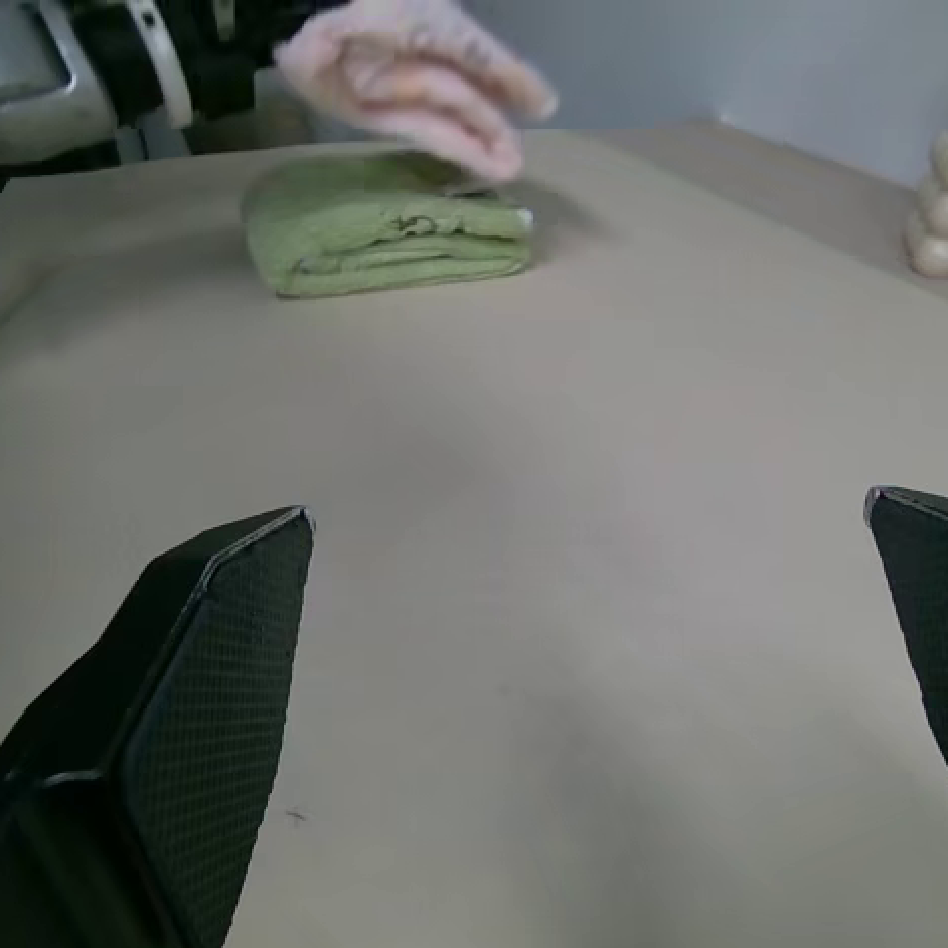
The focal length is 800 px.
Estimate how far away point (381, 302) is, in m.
0.458
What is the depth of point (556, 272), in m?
0.505
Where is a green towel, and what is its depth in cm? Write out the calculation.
Pixel: (349, 222)
Edge pixels: (248, 235), (512, 205)
Size in the image = sqrt((512 - 248)^2 + (235 - 205)^2) = 266 px
True size: about 15.8 cm
Distance = focal length * true size / size in the image = 800 * 15.8 / 266 = 47.5 cm
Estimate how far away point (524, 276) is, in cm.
49.9
